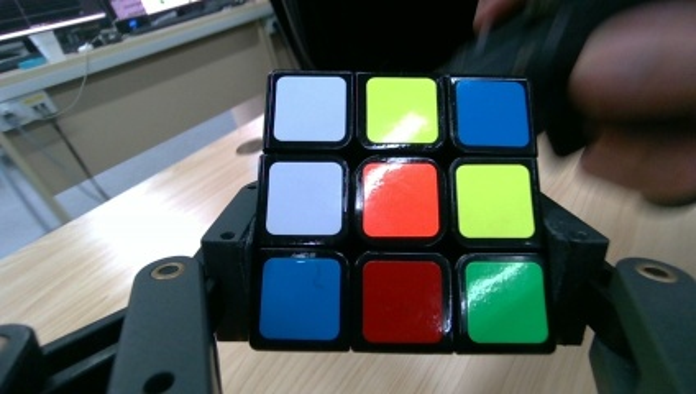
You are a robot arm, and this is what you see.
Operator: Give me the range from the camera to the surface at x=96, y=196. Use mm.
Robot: 1432 mm
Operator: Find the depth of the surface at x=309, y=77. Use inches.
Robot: 3.3 in
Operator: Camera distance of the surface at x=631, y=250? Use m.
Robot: 0.237 m
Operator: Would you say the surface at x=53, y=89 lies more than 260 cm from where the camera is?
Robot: no
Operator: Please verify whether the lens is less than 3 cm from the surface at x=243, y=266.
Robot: no
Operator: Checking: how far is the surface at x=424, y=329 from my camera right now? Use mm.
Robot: 74 mm
